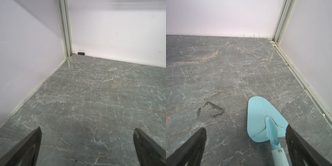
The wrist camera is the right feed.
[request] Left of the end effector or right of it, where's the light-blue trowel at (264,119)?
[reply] right
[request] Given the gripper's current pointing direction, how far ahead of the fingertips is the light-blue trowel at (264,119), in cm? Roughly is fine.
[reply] 5
